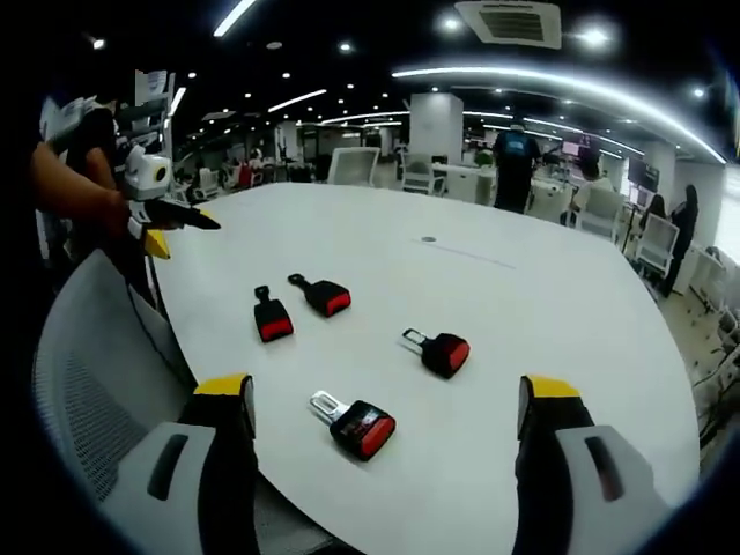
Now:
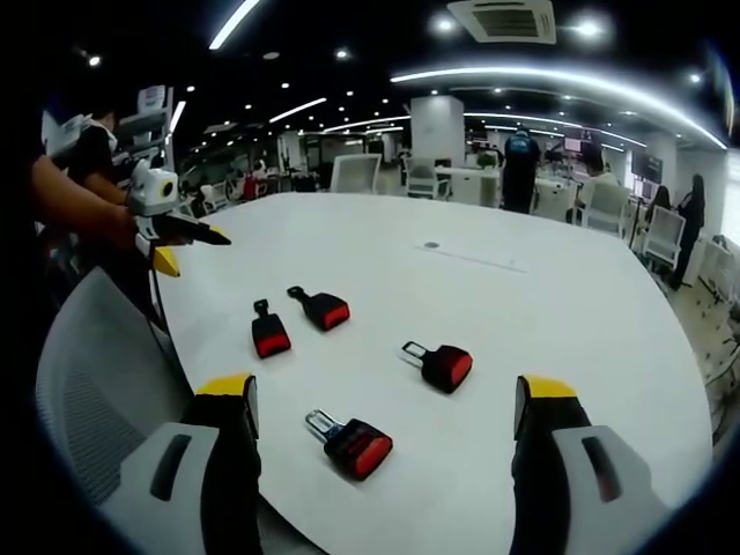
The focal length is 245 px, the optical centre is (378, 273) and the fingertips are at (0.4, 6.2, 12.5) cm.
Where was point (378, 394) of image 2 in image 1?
[380, 378]
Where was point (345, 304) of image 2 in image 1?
[346, 292]
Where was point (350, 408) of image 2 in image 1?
[354, 391]
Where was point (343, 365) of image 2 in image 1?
[346, 350]
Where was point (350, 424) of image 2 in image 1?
[355, 406]
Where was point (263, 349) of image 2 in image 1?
[265, 334]
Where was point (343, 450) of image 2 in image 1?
[348, 431]
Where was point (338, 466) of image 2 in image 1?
[342, 447]
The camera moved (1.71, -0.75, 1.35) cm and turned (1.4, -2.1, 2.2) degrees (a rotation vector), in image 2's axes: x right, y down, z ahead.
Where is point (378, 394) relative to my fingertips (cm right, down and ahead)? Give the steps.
In image 1: (380, 378)
Lens distortion: small
Without the rotation = (380, 378) rotated by (-1.4, 2.1, -2.2) degrees = (393, 385)
Shift in x = 393 - 378 = 15 px
Pixels from centre = 393 - 378 = 15 px
Depth = (focal length · move right - pixels from centre · move ahead) / shift = (245 · 1.71 - 15 · 1.35) / 15 = (418.95 - 20.25) / 15 = 398.7 / 15 = 26.6 cm
Right of the camera ≈ 0.0 cm
Down from the camera ≈ 14.5 cm
From the fingertips = (right, down, depth) - fingertips = (0.0, 14.5, 26.6) - (0.4, 6.2, 12.5) = (-0.4, 8.3, 14.1) cm
Would the fingertips close on that exact spot? no
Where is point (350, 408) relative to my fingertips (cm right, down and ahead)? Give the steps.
In image 1: (354, 391)
Lens distortion: too large to triangulate
Estimated depth ≈ 24.1 cm
Right of the camera ≈ -3.1 cm
Down from the camera ≈ 15.1 cm
From the fingertips = (right, down, depth) - fingertips = (-3.1, 15.1, 24.1) - (0.4, 6.2, 12.5) = (-3.5, 8.9, 11.6) cm
Would the fingertips close on that exact spot? no
